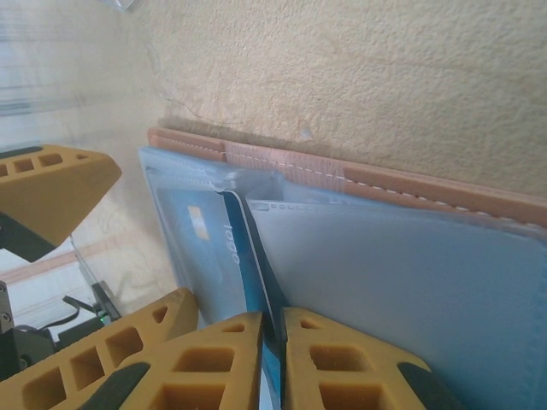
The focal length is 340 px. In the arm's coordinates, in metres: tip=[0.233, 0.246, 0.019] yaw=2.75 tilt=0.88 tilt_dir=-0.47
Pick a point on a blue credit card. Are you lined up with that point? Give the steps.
Blue credit card: pixel (242, 248)
Going straight down, the gripper lands at: (276, 322)
Offset right in the image ≈ -0.012 m
Offset up in the image ≈ 0.020 m
Image right, in the arm's axes = (cos(yaw), sin(yaw)) = (cos(2.75), sin(2.75)) = (-0.924, 0.382)
Image up, in the arm's axes = (-sin(yaw), cos(yaw)) = (-0.382, -0.924)
Move = offset right × image right + offset up × image up = -0.012 × (-0.924, 0.382) + 0.020 × (-0.382, -0.924) = (0.003, -0.023) m
New position = tip + move = (0.233, 0.246) + (0.003, -0.023) = (0.236, 0.223) m
Length of the move = √(0.003² + (-0.023)²) = 0.023 m
Lined up (within 0.02 m)? 0.023 ≥ 0.02, so no
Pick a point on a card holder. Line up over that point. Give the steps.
Card holder: pixel (385, 181)
Going straight down, the gripper lands at: (276, 322)
Offset right in the image ≈ 0.023 m
Offset up in the image ≈ 0.046 m
Image right, in the arm's axes = (cos(yaw), sin(yaw)) = (cos(2.75), sin(2.75)) = (-0.924, 0.382)
Image up, in the arm's axes = (-sin(yaw), cos(yaw)) = (-0.382, -0.924)
Move = offset right × image right + offset up × image up = 0.023 × (-0.924, 0.382) + 0.046 × (-0.382, -0.924) = (-0.039, -0.034) m
New position = tip + move = (0.233, 0.246) + (-0.039, -0.034) = (0.194, 0.212) m
Length of the move = √((-0.039)² + (-0.034)²) = 0.052 m
Lined up before moving (within 0.02 m)? 0.052 ≥ 0.02, so no
